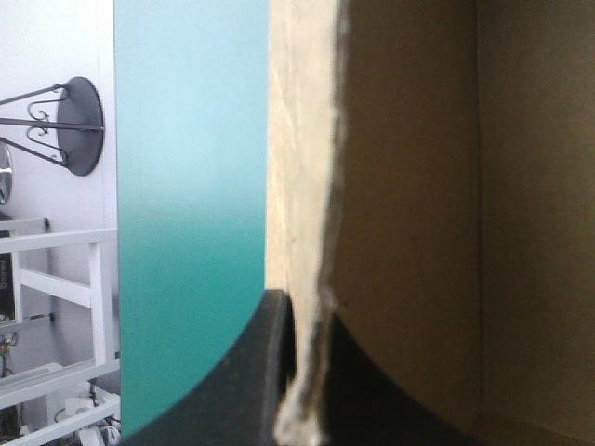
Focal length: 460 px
sensor-to-pixel (65, 406) distance:
2.3 m
which farther pixel (15, 365) vs pixel (50, 222):
Pixel (15, 365)
camera depth of pixel (250, 137):
0.4 m
